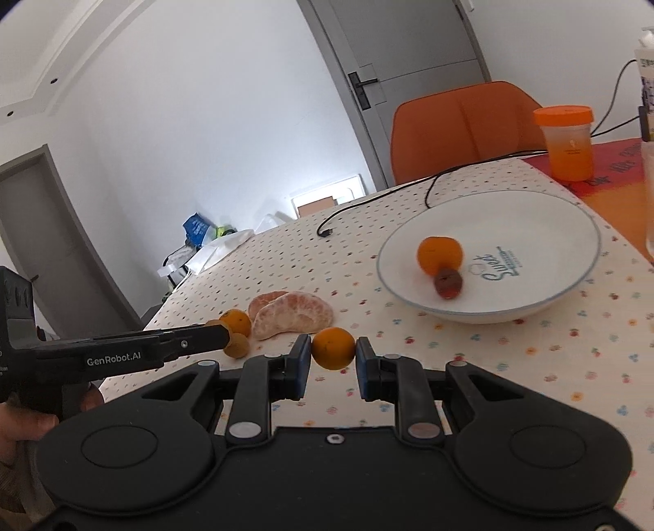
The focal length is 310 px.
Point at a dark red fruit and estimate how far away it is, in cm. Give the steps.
Position in the image: (448, 283)
Endpoints: (436, 274), (460, 293)
Size in the image = √((460 − 436)² + (293 − 274)²) = 31 px
Actual size ≈ 2.5 cm
Distance = focal length × actual size / size in the image = 310 × 2.5 / 31 = 25.0 cm
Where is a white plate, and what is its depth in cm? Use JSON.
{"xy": [572, 229], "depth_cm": 21.4}
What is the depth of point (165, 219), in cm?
211.1
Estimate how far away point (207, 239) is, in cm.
192.9
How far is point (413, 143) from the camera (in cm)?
71.0
